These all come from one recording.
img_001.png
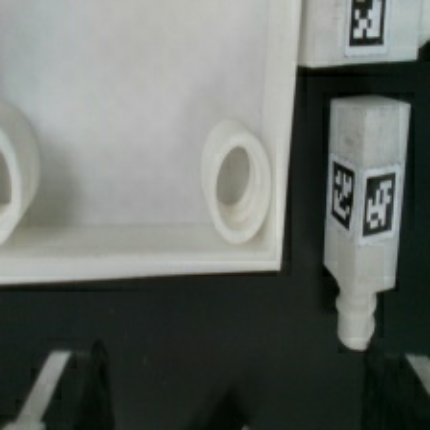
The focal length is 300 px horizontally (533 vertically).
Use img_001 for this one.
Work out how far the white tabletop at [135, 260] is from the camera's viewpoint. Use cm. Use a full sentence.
From the lens, the white tabletop at [135, 260] is about 14.4 cm away.
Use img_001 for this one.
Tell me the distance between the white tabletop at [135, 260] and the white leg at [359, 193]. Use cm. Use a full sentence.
From the white tabletop at [135, 260] to the white leg at [359, 193] it is 12.4 cm.
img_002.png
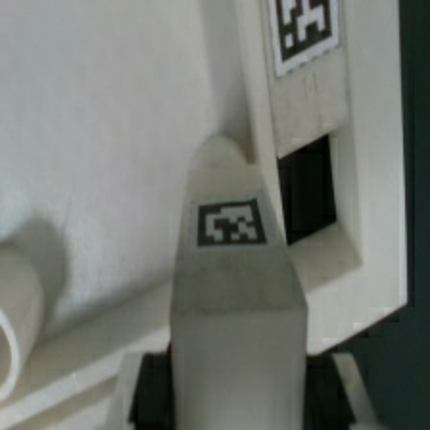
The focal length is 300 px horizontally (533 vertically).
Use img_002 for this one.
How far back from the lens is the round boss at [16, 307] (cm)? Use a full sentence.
The depth at the round boss at [16, 307] is 14.7 cm.
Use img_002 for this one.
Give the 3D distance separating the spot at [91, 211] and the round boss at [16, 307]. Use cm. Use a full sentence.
As the crow flies, the spot at [91, 211] to the round boss at [16, 307] is 4.3 cm.
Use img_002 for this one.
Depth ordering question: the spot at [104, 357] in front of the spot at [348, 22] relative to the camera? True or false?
False
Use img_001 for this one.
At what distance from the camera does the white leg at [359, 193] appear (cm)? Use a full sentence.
The picture puts the white leg at [359, 193] at a depth of 17.1 cm.
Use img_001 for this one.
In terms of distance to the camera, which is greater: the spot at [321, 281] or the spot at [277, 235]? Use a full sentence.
Of the spot at [321, 281] and the spot at [277, 235], the one farther from the camera is the spot at [321, 281].
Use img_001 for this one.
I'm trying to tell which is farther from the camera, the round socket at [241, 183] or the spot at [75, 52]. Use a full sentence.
Measured from the camera, the farther of the round socket at [241, 183] and the spot at [75, 52] is the round socket at [241, 183].
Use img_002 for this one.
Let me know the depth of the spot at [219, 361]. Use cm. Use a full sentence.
The distance between the lens and the spot at [219, 361] is 6.6 cm.
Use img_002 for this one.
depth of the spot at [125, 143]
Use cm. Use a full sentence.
The estimated depth of the spot at [125, 143] from the camera is 15.0 cm.
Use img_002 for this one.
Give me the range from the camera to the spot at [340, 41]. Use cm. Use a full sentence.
From where the picture was taken, the spot at [340, 41] is about 12.0 cm away.
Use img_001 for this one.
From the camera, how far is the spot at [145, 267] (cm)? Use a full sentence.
The spot at [145, 267] lies at roughly 14.5 cm from the camera.
